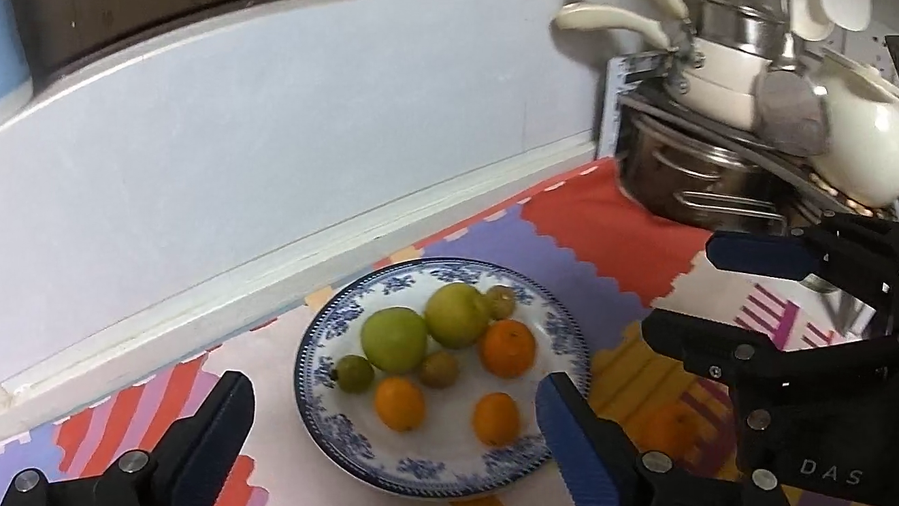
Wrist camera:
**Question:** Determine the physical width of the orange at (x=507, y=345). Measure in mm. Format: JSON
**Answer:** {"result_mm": 40}

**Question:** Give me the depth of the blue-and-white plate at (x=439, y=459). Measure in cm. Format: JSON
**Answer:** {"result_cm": 24.6}

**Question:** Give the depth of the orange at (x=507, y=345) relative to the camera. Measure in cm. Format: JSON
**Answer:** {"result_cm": 27.9}

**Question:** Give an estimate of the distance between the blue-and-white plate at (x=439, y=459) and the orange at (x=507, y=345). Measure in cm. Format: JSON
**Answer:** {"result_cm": 9.0}

